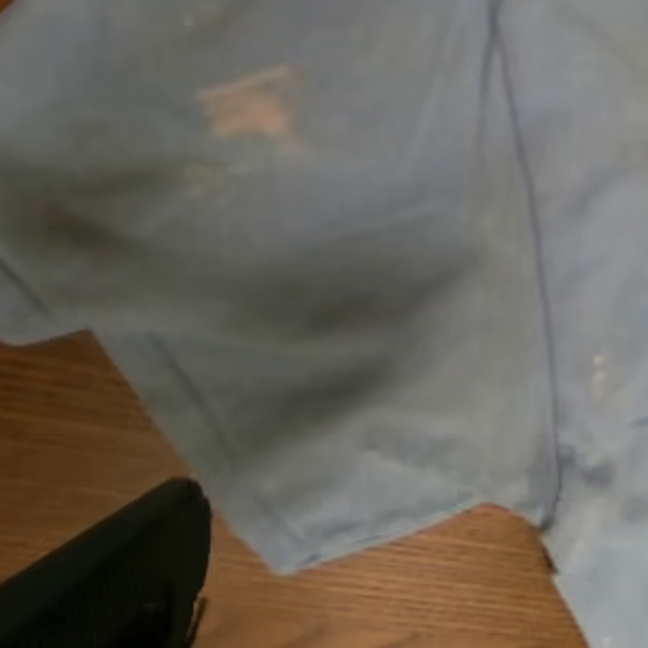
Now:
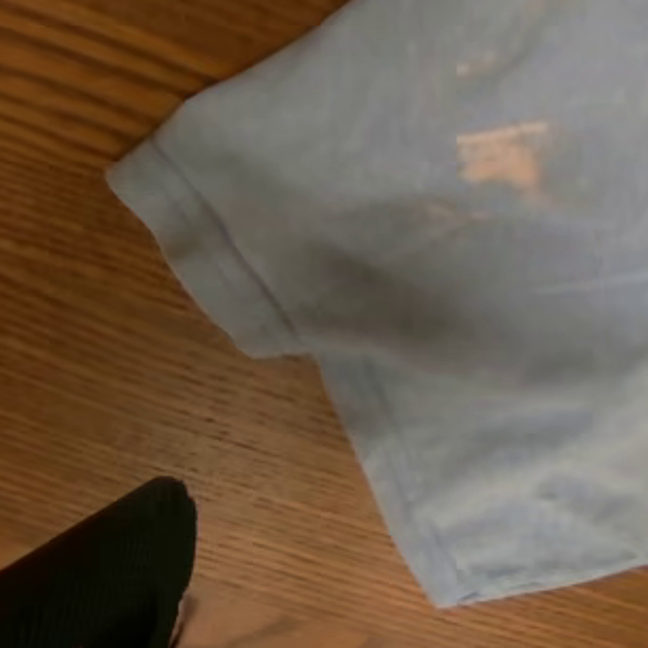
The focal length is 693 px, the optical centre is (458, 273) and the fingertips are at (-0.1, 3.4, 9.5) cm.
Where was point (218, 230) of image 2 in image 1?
out of view
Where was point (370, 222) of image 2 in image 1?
[121, 190]
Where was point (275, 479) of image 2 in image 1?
[87, 471]
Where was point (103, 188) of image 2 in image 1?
out of view
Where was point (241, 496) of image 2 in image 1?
[55, 493]
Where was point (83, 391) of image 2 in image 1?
out of view
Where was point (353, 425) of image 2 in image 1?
[154, 404]
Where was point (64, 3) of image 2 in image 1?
out of view
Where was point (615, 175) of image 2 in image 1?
[369, 112]
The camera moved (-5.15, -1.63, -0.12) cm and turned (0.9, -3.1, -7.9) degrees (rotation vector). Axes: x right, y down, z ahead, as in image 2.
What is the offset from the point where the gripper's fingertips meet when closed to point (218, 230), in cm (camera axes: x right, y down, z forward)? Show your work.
In image 1: out of view, so can't triangulate
Depth by eye ≈ 18.7 cm
Right of the camera = (x - centre x) × depth / focal length = (218 - 458) × 18.7 / 693 = -6.5 cm
Down from the camera = (y - centre y) × depth / focal length = (230 - 273) × 18.7 / 693 = -1.2 cm
From the fingertips = (right, down, depth) - fingertips = (-6.5, -1.2, 18.7) - (-0.1, 3.4, 9.5) = (-6.4, -4.6, 9.2) cm
Is that point where the fingertips would close? no
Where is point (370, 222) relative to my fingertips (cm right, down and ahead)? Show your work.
In image 1: (121, 190)
Lens distortion: small
With the camera's turn undone = (121, 190) rotated by (-0.9, 3.1, 7.9) degrees = (180, 161)
Shift in x = 180 - 370 = -190 px
Pixels from centre = 180 - 458 = -278 px
Depth = (focal length × move right - pixels from centre × move ahead) / shift = (693 × (-5.15) - (-278) × (-0.12)) / (-190) = (-3568.95 - 33.36) / (-190) = -3602.31 / (-190) = 19.0 cm
Right of the camera = (x - centre x) × depth / focal length = (370 - 458) × 19.0 / 693 = -2.4 cm
Down from the camera = (y - centre y) × depth / focal length = (222 - 273) × 19.0 / 693 = -1.4 cm
From the fingertips = (right, down, depth) - fingertips = (-2.4, -1.4, 19.0) - (-0.1, 3.4, 9.5) = (-2.3, -4.8, 9.5) cm
Is that point where the fingertips would close? no
